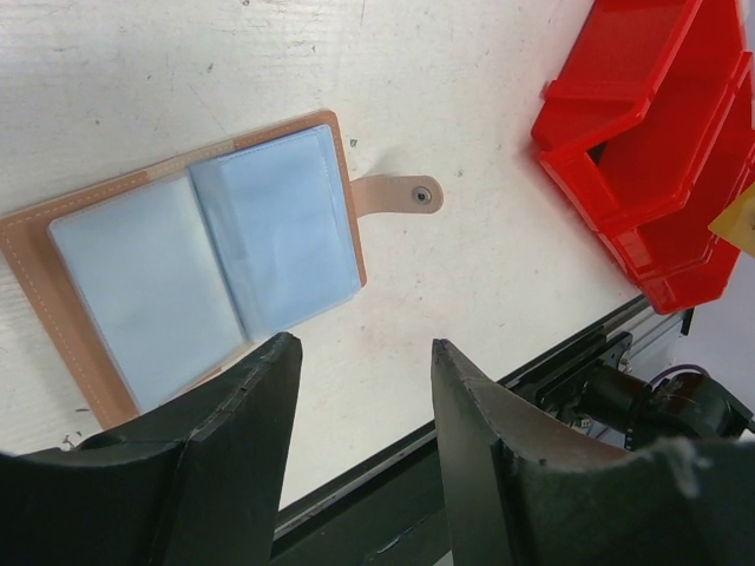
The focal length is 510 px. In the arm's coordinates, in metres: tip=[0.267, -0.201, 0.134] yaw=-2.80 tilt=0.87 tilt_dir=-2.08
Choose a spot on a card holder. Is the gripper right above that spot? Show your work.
Card holder: at (194, 254)
Where the gripper would land: (196, 255)
Offset right in the image ≈ -0.001 m
Offset up in the image ≈ 0.001 m
Image right, in the arm's axes = (cos(yaw), sin(yaw)) = (cos(-2.80), sin(-2.80)) = (-0.942, -0.335)
Image up, in the arm's axes = (-sin(yaw), cos(yaw)) = (0.335, -0.942)
Move = offset right × image right + offset up × image up = -0.001 × (-0.942, -0.335) + 0.001 × (0.335, -0.942) = (0.001, -0.001) m
New position = tip + move = (0.267, -0.201) + (0.001, -0.001) = (0.268, -0.202) m
Length of the move = √(0.001² + (-0.001)²) = 0.001 m
Lined up (within 0.02 m)? 0.001 < 0.02, so yes
